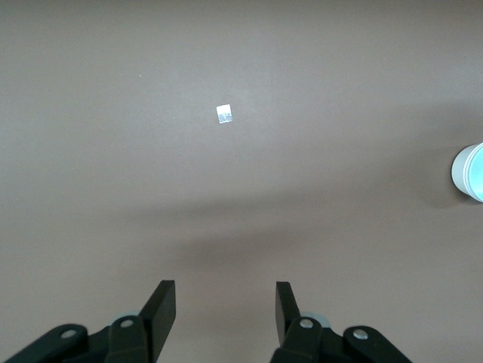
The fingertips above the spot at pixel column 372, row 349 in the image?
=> Yes.
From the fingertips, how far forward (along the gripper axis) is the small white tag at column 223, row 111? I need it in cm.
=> It's 38.3 cm.
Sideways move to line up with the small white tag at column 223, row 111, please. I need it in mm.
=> It comes to 27 mm to the left.
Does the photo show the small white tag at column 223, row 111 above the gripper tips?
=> Yes.
